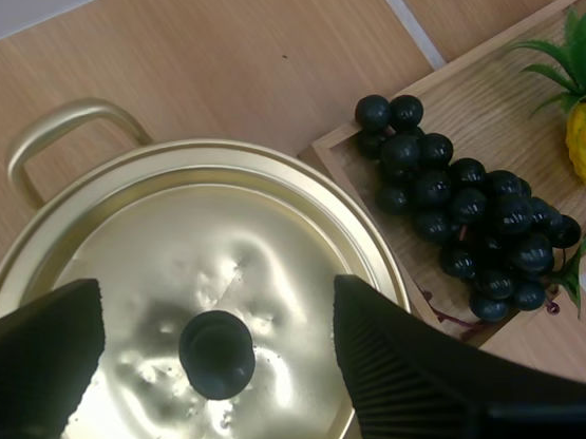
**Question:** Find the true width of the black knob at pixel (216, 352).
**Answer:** About 25 mm

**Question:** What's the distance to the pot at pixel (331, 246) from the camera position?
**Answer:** About 184 mm

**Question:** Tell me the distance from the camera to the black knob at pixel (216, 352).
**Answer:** About 136 mm

